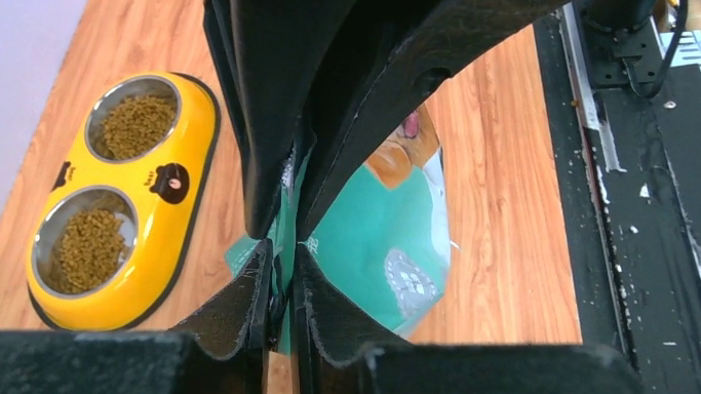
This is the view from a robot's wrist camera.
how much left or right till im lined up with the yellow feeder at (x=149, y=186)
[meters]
left: 0.160m
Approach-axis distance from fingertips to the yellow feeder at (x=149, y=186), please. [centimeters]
25.9cm
